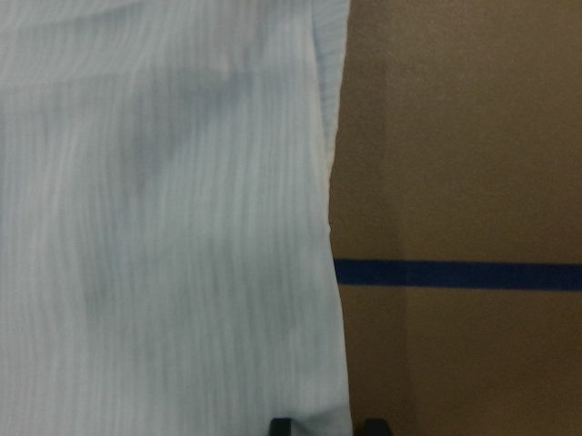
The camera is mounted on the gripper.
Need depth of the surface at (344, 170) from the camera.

Approximately 15.7 centimetres.

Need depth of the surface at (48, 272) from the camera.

Approximately 15.6 centimetres.

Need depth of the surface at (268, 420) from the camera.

Approximately 14.8 centimetres.

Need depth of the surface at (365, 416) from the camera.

Approximately 15.5 centimetres.

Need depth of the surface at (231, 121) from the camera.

Approximately 15.1 centimetres.

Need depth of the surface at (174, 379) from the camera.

Approximately 15.0 centimetres.

